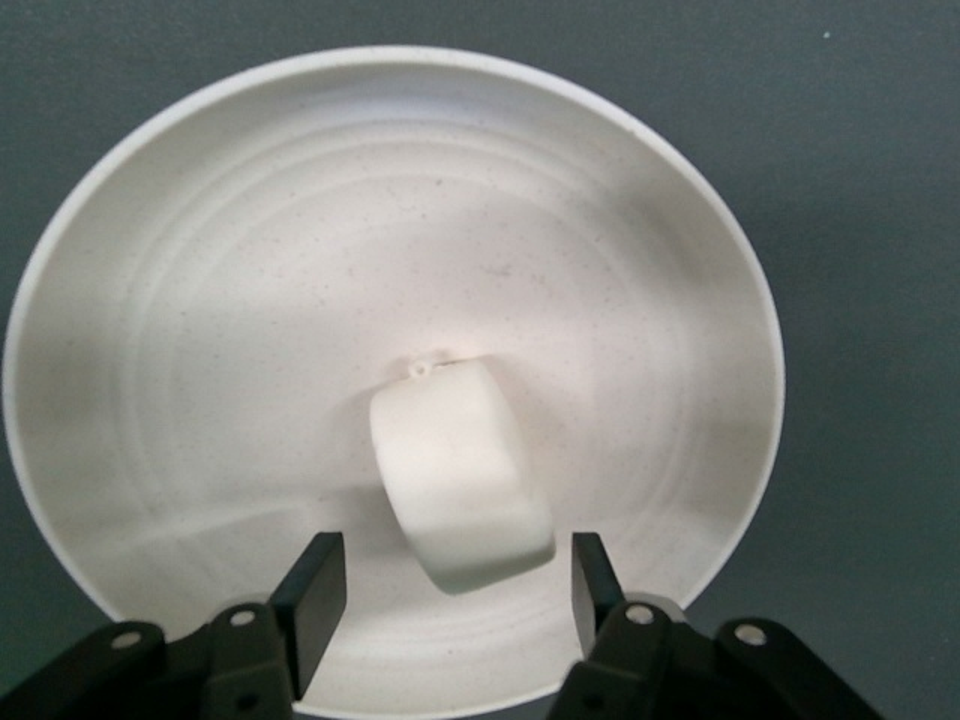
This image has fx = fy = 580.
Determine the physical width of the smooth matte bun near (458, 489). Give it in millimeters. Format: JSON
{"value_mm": 35}

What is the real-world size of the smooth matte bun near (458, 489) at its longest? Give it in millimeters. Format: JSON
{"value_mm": 57}

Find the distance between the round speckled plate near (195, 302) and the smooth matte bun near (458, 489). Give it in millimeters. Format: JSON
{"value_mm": 87}

